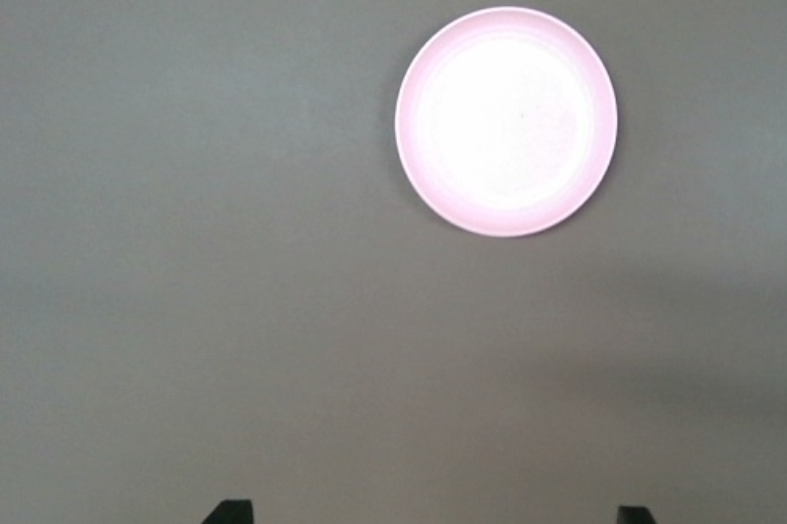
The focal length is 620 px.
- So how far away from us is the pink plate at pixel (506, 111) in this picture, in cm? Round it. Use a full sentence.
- From the lens, the pink plate at pixel (506, 111) is about 56 cm away.
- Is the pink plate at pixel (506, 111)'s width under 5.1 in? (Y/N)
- N
